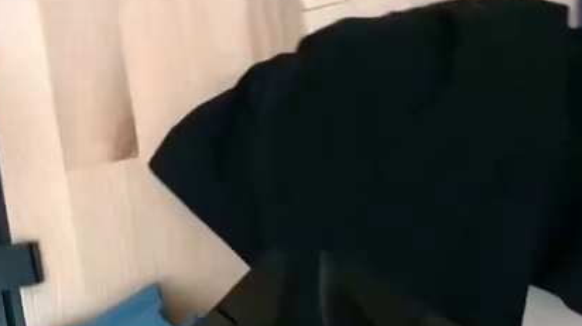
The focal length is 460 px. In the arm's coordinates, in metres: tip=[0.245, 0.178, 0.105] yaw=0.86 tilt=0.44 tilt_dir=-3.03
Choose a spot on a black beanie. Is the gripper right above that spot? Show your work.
Black beanie: at (438, 158)
Going straight down, the gripper lands at: (340, 229)
Offset right in the picture ≈ 0.034 m
Offset up in the picture ≈ 0.027 m
Picture right, in the arm's axes = (cos(yaw), sin(yaw)) = (cos(0.86), sin(0.86)) = (0.652, 0.758)
Picture up, in the arm's axes = (-sin(yaw), cos(yaw)) = (-0.758, 0.652)
Move = offset right × picture right + offset up × picture up = 0.034 × (0.652, 0.758) + 0.027 × (-0.758, 0.652) = (0.002, 0.043) m
Goal = tip + move = (0.245, 0.178) + (0.002, 0.043) = (0.247, 0.221) m
Length of the move = √(0.002² + 0.043²) = 0.043 m
Lined up (within 0.02 m)? 0.043 ≥ 0.02, so no
